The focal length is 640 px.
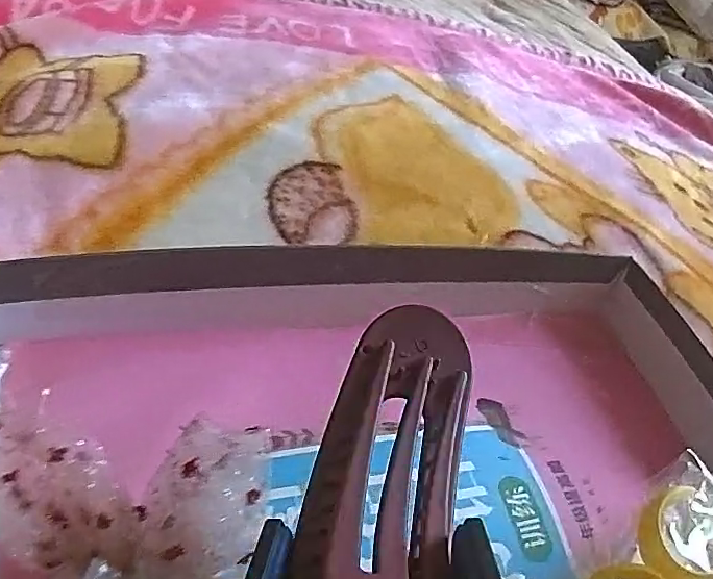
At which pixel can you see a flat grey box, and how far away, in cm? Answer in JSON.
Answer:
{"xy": [303, 271], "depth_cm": 25.1}

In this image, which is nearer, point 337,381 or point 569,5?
point 337,381

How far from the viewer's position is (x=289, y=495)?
199 mm

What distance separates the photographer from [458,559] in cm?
10.1

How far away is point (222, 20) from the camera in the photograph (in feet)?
1.73

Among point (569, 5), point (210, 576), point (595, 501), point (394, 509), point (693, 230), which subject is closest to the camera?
point (394, 509)

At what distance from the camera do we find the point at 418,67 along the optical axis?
538mm

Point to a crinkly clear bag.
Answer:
(710, 521)

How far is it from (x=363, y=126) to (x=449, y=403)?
29.8cm

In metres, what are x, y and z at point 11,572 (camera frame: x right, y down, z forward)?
(-0.089, 0.069, 0.135)

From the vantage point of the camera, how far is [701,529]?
183 millimetres

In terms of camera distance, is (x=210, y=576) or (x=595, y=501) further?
(x=595, y=501)

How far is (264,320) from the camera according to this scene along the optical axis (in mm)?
253

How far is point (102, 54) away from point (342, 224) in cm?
24.7

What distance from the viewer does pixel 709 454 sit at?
25.3 centimetres

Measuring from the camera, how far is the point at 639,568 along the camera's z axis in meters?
0.18

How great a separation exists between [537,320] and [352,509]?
0.21 m

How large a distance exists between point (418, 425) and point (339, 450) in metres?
0.02

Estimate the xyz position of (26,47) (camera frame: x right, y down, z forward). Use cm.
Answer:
(-24.5, -19.1, 41.6)
